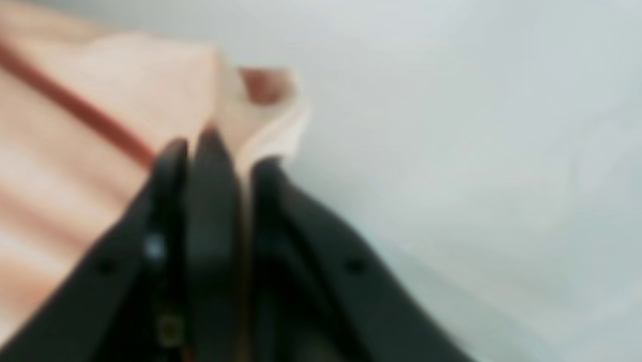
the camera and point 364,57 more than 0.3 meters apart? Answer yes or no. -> Yes.
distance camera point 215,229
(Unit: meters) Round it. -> Its depth is about 0.09 meters.
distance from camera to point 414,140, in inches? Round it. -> Estimated at 24 inches.
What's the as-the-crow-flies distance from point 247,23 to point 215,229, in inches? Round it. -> ~20 inches
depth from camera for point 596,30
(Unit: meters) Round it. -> 0.49 meters.
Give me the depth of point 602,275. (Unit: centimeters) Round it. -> The camera is 64 centimeters from point 602,275.
